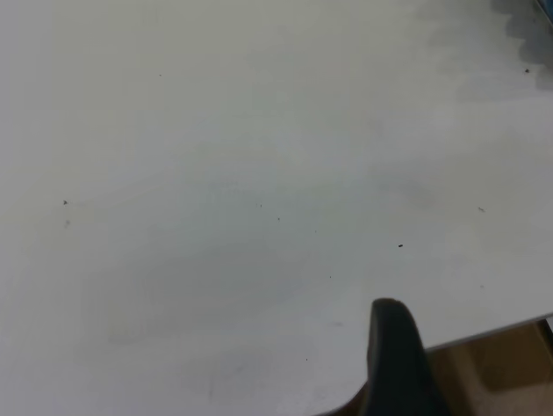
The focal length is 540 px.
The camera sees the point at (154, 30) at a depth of 438 millimeters.
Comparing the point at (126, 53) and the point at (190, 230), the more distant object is the point at (126, 53).
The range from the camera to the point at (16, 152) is 380 millimeters.
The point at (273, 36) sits 440 millimeters from the camera.
